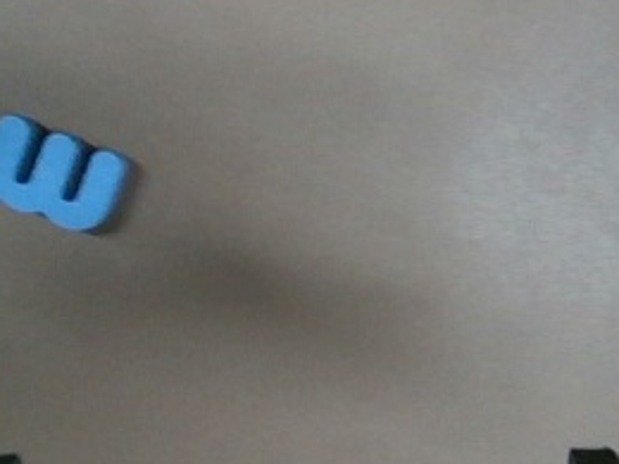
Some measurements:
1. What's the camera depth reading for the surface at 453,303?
262mm
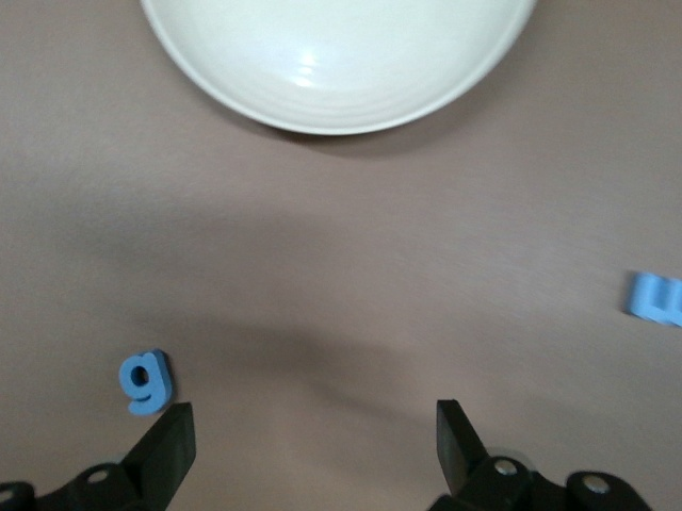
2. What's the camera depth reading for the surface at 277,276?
228mm
